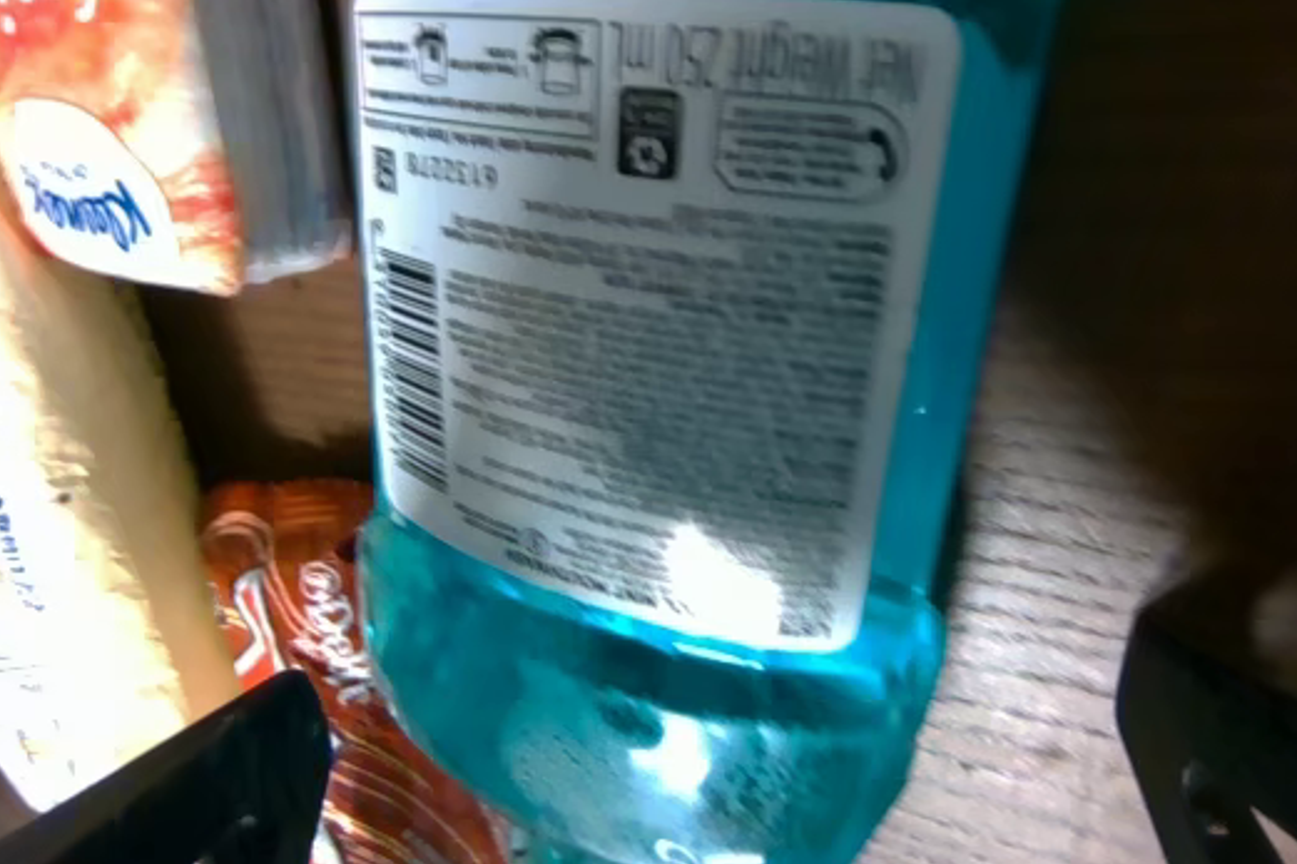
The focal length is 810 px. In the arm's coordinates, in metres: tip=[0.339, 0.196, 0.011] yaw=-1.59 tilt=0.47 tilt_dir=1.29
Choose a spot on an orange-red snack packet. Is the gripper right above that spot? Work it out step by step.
Orange-red snack packet: at (404, 820)
Where the gripper would land: (703, 724)
Error right in the image: about -0.058 m
Error up in the image: about -0.043 m
Image right, in the arm's axes = (cos(yaw), sin(yaw)) = (cos(-1.59), sin(-1.59)) = (-0.019, -1.000)
Image up, in the arm's axes = (-sin(yaw), cos(yaw)) = (1.000, -0.019)
Move = error right * image right + error up * image up = -0.058 * (-0.019, -1.000) + (-0.043) * (1.000, -0.019) = (-0.042, 0.059) m
Goal = tip + move = (0.339, 0.196) + (-0.042, 0.059) = (0.297, 0.255) m
Length of the move = sqrt((-0.042)^2 + 0.059^2) = 0.072 m
Lined up (within 0.02 m)? 0.072 >= 0.02, so no
